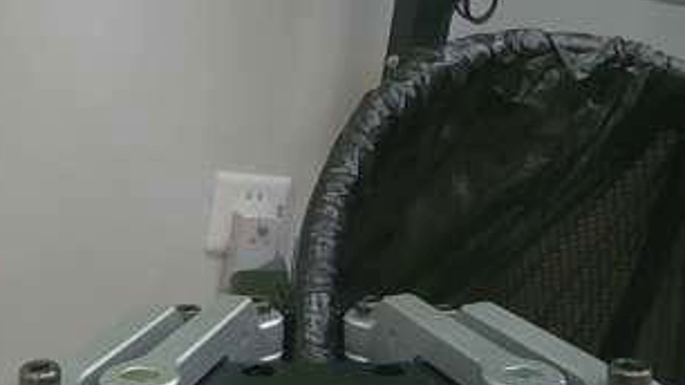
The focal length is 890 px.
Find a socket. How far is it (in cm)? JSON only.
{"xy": [263, 195], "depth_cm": 91.5}
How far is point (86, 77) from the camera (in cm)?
84.0
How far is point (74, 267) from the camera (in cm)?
86.0
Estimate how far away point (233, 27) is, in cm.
88.9
